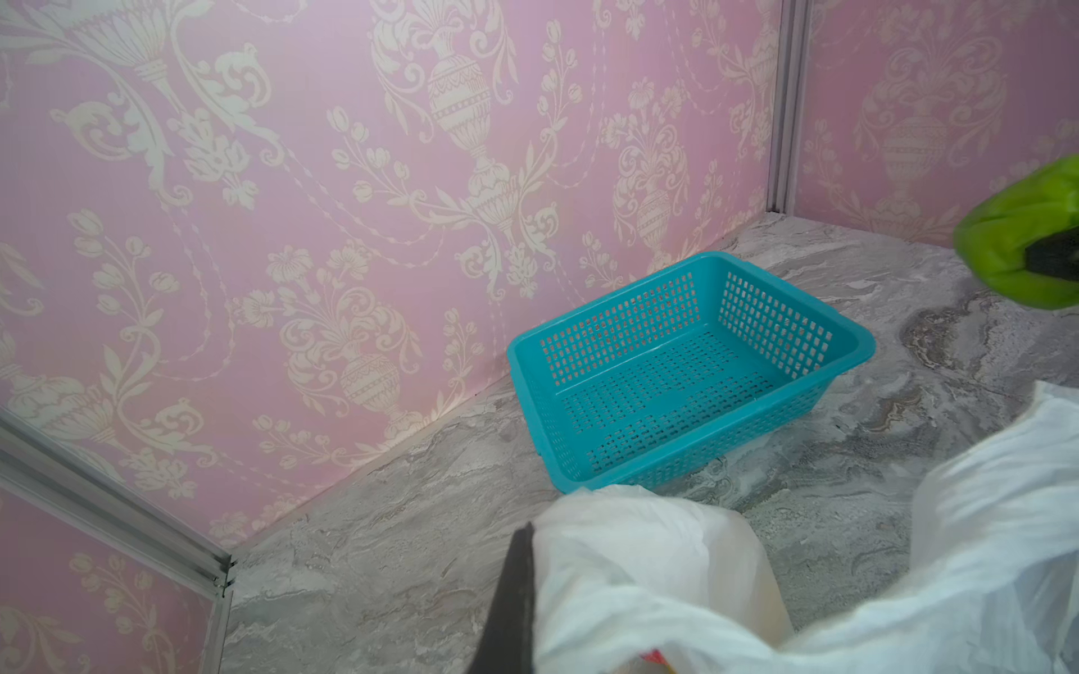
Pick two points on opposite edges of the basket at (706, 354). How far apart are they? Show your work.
Real span: about 36.9 cm
Edge pixels: (532, 435), (825, 304)
Span in the image = sqrt((825 - 532)^2 + (435 - 304)^2) = 321 px
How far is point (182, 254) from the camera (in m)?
0.42
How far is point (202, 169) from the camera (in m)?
0.41
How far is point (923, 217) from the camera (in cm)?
65.7
